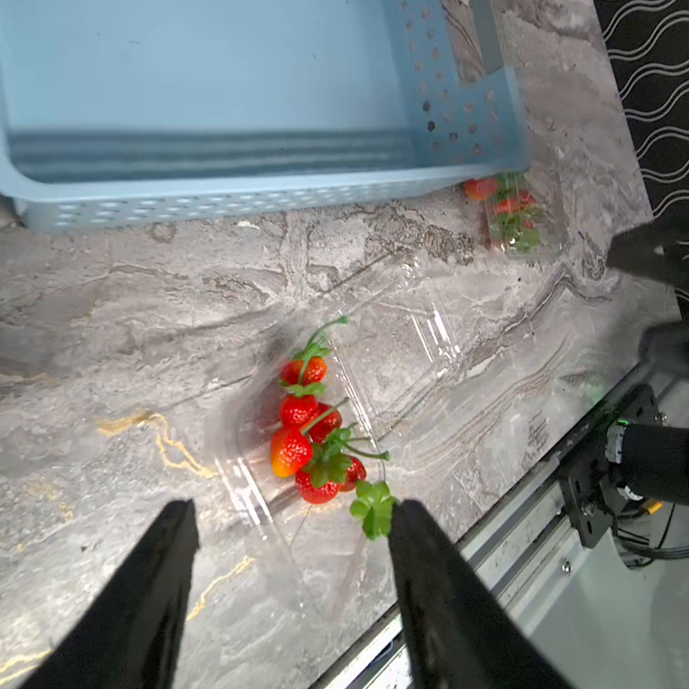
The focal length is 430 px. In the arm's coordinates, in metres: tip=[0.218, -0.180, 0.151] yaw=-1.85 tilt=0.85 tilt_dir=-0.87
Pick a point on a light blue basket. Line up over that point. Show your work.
Light blue basket: pixel (187, 65)
Spot straight below the gripper: (144, 453)
Error right in the image ≈ 0.008 m
Error up in the image ≈ 0.201 m
Image right, in the arm's axes = (cos(yaw), sin(yaw)) = (cos(-1.85), sin(-1.85)) = (-0.276, -0.961)
Image up, in the arm's axes = (-sin(yaw), cos(yaw)) = (0.961, -0.276)
Move = error right * image right + error up * image up = 0.008 * (-0.276, -0.961) + 0.201 * (0.961, -0.276) = (0.191, -0.063) m
Goal = tip + move = (0.218, -0.180) + (0.191, -0.063) = (0.409, -0.243) m
Length of the move = sqrt(0.191^2 + (-0.063)^2) = 0.201 m
Lined up to begin with (within 0.02 m)? 0.201 >= 0.02, so no
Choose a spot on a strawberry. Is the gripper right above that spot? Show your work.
Strawberry: pixel (291, 445)
Spot straight below the gripper: (144, 453)
Error right in the image ≈ 0.071 m
Error up in the image ≈ 0.002 m
Image right, in the arm's axes = (cos(yaw), sin(yaw)) = (cos(-1.85), sin(-1.85)) = (-0.276, -0.961)
Image up, in the arm's axes = (-sin(yaw), cos(yaw)) = (0.961, -0.276)
Move = error right * image right + error up * image up = 0.071 * (-0.276, -0.961) + 0.002 * (0.961, -0.276) = (-0.018, -0.069) m
Goal = tip + move = (0.218, -0.180) + (-0.018, -0.069) = (0.200, -0.249) m
Length of the move = sqrt((-0.018)^2 + (-0.069)^2) = 0.071 m
Lined up (within 0.02 m)? 0.071 >= 0.02, so no
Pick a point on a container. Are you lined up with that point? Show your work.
Container: pixel (394, 350)
Spot straight below the gripper: (144, 453)
Error right in the image ≈ 0.167 m
Error up in the image ≈ 0.053 m
Image right, in the arm's axes = (cos(yaw), sin(yaw)) = (cos(-1.85), sin(-1.85)) = (-0.276, -0.961)
Image up, in the arm's axes = (-sin(yaw), cos(yaw)) = (0.961, -0.276)
Move = error right * image right + error up * image up = 0.167 * (-0.276, -0.961) + 0.053 * (0.961, -0.276) = (0.005, -0.175) m
Goal = tip + move = (0.218, -0.180) + (0.005, -0.175) = (0.223, -0.355) m
Length of the move = sqrt(0.005^2 + (-0.175)^2) = 0.175 m
Lined up (within 0.02 m)? 0.175 >= 0.02, so no
